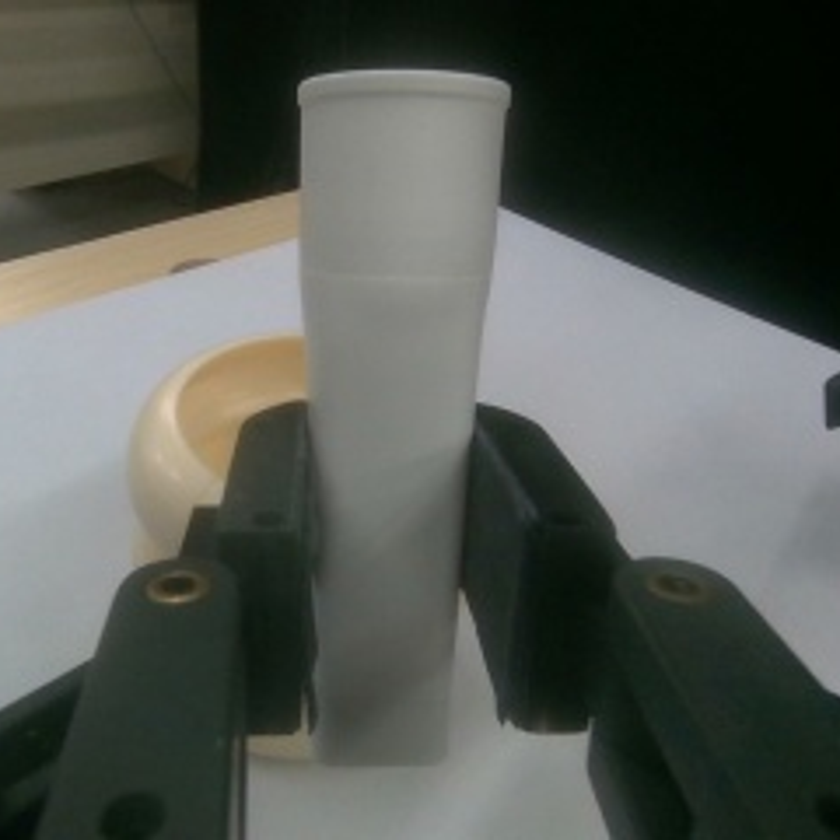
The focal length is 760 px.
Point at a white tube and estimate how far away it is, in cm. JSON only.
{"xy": [400, 127], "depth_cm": 7.5}
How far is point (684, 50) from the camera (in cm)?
77.1
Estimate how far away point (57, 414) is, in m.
0.346
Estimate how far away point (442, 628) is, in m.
0.095
